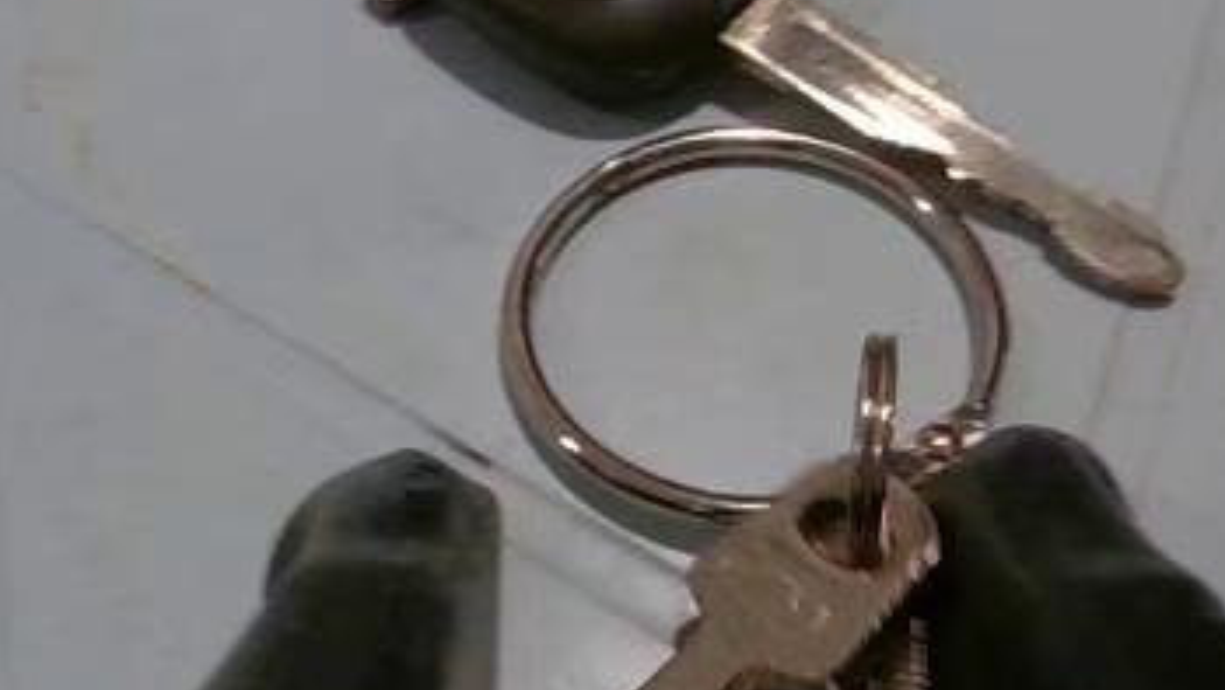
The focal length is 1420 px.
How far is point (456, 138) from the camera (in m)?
0.132
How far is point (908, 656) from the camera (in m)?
0.093
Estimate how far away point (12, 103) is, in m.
0.135
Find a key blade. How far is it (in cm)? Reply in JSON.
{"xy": [785, 36], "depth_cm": 13.0}
